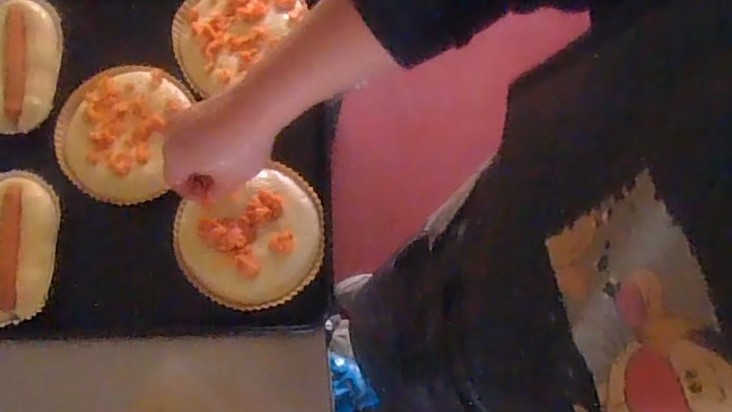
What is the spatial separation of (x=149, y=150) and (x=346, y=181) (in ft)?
2.940

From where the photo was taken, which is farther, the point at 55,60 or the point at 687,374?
the point at 55,60

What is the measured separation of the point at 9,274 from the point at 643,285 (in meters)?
0.548

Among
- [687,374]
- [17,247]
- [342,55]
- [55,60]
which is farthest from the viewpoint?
[55,60]

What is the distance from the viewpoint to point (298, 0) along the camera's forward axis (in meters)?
0.643

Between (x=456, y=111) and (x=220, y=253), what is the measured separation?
1.019 meters

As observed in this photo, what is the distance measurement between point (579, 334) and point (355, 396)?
1001 mm

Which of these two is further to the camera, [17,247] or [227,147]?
[17,247]

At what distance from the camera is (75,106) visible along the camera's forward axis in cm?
59.4

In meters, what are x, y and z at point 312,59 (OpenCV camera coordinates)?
(-0.044, -0.114, 0.460)

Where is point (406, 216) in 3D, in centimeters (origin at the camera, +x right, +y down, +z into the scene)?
(9.8, 2.7, 150.1)

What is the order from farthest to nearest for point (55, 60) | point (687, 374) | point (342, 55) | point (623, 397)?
1. point (55, 60)
2. point (342, 55)
3. point (623, 397)
4. point (687, 374)

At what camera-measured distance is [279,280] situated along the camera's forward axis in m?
0.565

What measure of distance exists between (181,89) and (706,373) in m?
0.532

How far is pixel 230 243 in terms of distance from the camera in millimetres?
560

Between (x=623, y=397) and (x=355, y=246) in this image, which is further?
(x=355, y=246)

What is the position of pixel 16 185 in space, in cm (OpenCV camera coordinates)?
(-35.6, -2.2, 55.4)

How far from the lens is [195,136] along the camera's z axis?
476 millimetres

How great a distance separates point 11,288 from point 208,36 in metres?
0.329

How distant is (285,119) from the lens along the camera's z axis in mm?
475

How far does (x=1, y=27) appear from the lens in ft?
1.952

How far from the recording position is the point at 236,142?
48.1 cm

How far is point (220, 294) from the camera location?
1.833 feet
